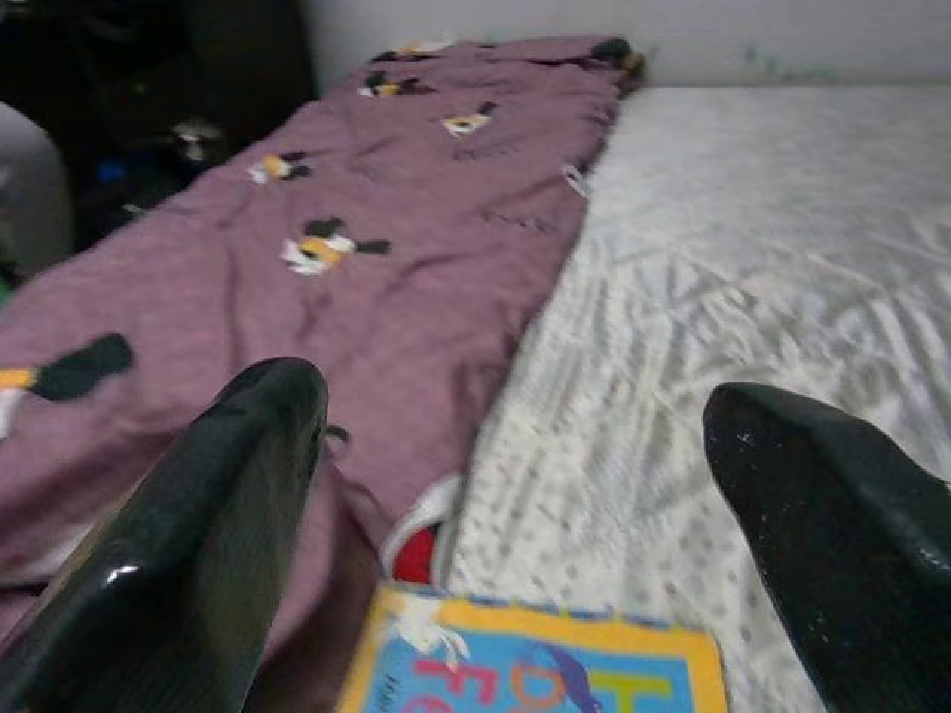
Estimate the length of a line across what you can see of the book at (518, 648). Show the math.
True size ~ 19.0 cm
Opposite edges: (358, 648), (716, 648)
Apparent size = 716 - 358 = 358 px
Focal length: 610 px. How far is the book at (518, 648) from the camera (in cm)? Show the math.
Distance from the camera = focal length * true size / apparent size = 610 * 19.0 / 358 = 32.4 cm
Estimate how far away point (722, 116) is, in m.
1.042
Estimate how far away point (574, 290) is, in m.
0.630
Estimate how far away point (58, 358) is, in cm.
57.2
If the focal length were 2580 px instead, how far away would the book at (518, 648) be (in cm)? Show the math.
Distance from the camera = focal length * true size / apparent size = 2580 * 19.0 / 358 = 136.9 cm
